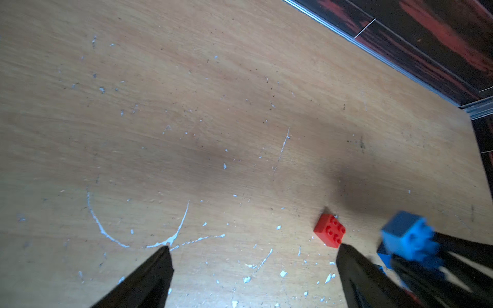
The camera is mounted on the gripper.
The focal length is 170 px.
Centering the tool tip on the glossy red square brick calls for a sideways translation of 0.109 metres right.
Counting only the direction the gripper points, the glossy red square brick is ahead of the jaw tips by 0.110 metres.
